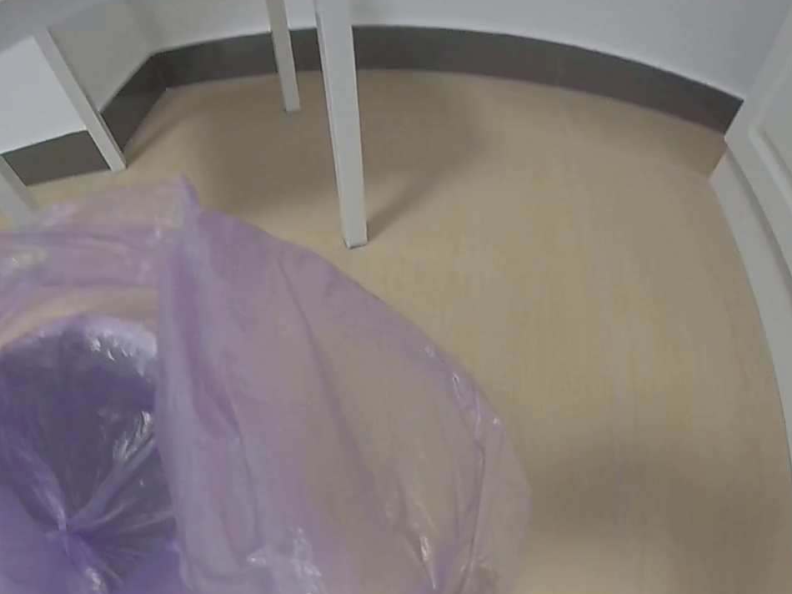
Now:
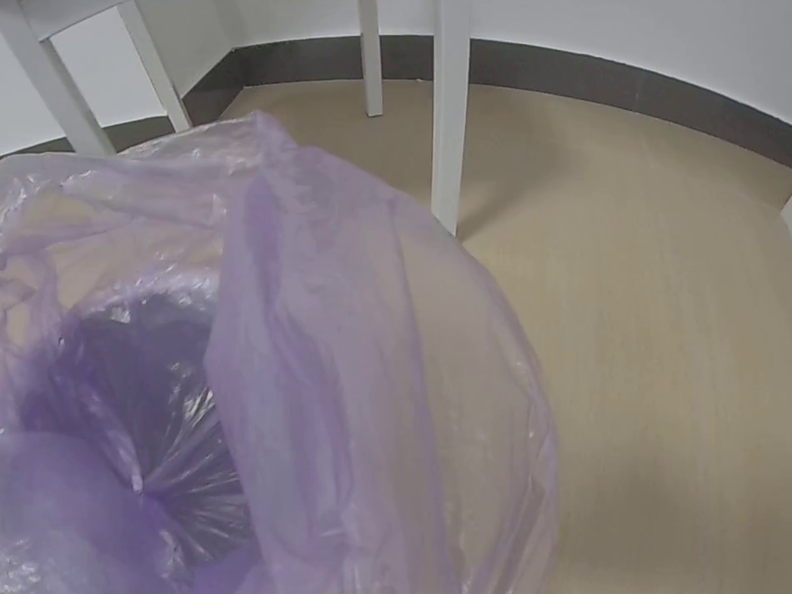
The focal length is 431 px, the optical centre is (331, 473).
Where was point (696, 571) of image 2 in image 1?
[617, 548]
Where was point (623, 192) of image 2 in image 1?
[542, 171]
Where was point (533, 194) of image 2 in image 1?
[448, 181]
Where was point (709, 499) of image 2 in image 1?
[628, 475]
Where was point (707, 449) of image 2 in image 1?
[626, 426]
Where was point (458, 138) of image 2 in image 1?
[355, 139]
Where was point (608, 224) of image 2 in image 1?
[525, 205]
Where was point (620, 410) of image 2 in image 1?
[534, 394]
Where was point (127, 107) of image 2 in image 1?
[43, 128]
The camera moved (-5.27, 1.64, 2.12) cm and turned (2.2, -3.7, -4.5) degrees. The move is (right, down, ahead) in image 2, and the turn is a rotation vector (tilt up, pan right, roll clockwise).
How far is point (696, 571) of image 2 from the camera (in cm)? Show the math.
Same point in image 1: (617, 548)
Lens distortion: too large to triangulate
Estimated depth ≈ 33.6 cm
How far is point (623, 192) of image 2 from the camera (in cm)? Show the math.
Same point in image 1: (542, 171)
Lens distortion: too large to triangulate
Estimated depth ≈ 49.2 cm
